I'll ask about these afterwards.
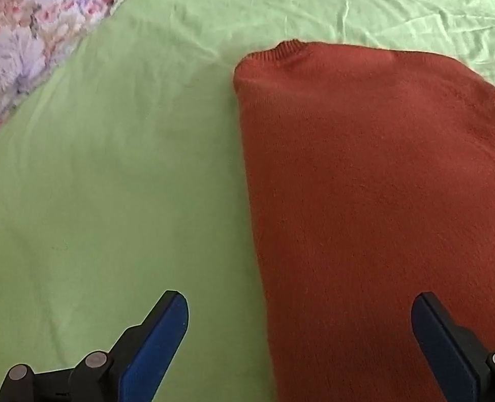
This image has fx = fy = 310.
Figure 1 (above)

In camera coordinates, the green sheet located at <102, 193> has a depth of 26.4cm.
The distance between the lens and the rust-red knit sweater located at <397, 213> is 16.2cm.
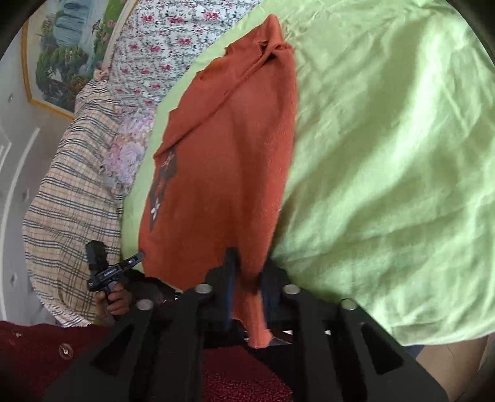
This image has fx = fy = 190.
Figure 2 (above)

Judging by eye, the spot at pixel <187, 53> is 52.3cm from the camera.
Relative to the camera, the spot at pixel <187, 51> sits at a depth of 51.5cm.
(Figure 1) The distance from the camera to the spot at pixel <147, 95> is 32.0cm.
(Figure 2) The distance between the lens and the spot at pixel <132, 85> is 64.3cm.
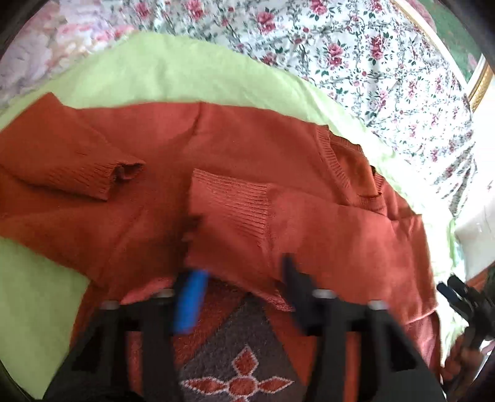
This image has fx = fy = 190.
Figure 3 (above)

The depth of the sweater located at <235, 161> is 17.3cm.
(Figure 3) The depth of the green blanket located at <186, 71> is 21.8cm.
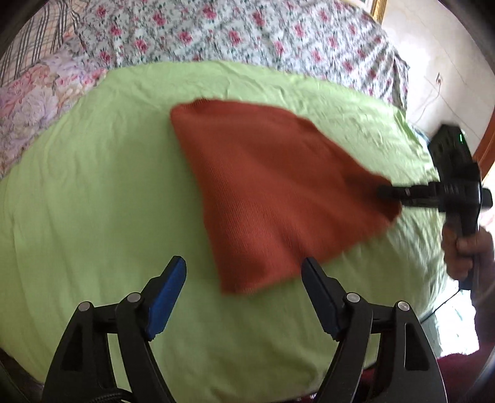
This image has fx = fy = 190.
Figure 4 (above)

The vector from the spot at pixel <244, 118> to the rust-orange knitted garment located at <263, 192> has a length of 16.8cm.
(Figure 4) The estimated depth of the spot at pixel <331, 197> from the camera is 21.1cm.
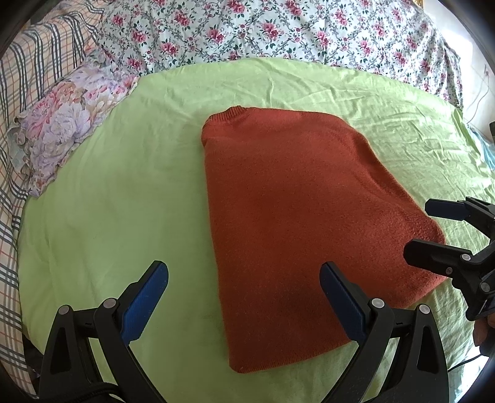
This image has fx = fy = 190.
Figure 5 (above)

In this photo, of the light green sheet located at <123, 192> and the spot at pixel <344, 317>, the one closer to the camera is the spot at pixel <344, 317>.
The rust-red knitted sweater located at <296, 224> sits 16.5cm from the camera.
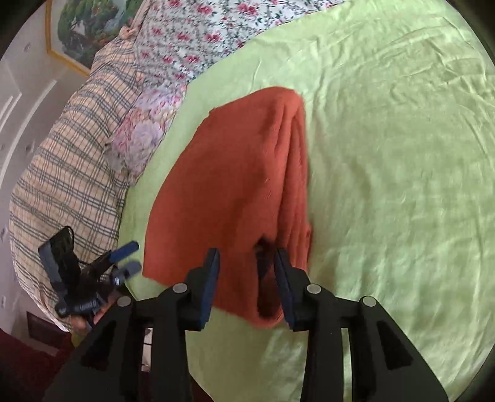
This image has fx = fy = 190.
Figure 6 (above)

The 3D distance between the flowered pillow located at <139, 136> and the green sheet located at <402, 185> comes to 79.5cm.
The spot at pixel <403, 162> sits 10.6cm from the camera.
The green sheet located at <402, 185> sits 10.1cm from the camera.
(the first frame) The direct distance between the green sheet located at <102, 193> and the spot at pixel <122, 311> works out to 11.4cm.
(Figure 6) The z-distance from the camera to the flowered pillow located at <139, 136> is 63.4cm.
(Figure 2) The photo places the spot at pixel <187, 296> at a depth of 7.0cm.
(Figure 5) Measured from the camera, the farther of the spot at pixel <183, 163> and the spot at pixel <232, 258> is the spot at pixel <183, 163>.
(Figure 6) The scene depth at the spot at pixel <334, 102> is 19.8cm.
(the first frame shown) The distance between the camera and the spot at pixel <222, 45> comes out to 34.2cm.
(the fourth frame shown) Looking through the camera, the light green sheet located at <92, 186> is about 20.2cm away.
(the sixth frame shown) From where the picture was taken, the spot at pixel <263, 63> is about 33.2cm away.
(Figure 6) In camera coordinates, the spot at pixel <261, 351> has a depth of 11.9cm.
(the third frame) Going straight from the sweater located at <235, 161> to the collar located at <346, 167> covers 17.3cm.
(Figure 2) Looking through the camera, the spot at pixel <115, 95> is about 68.9cm away.
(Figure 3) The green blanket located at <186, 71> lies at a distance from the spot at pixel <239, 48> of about 13.9cm.
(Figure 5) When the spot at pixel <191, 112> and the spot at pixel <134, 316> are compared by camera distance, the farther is the spot at pixel <191, 112>.
